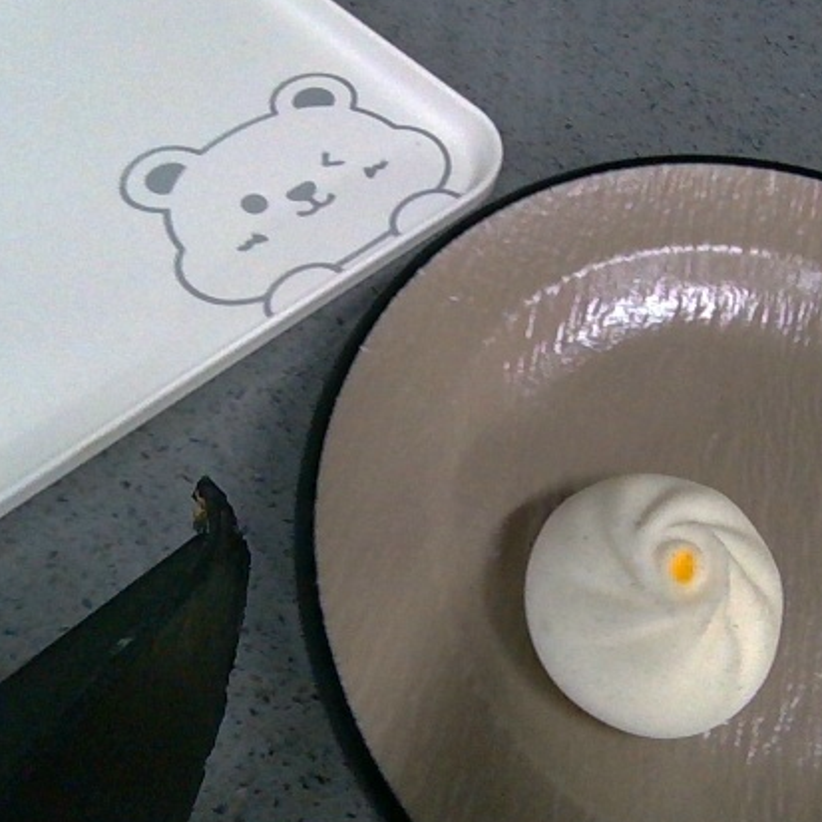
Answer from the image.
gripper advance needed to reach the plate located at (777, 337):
13.9 centimetres
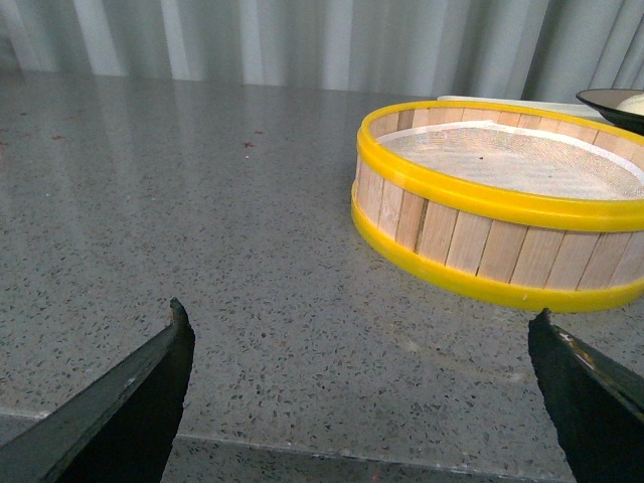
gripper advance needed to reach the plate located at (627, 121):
26.0 centimetres
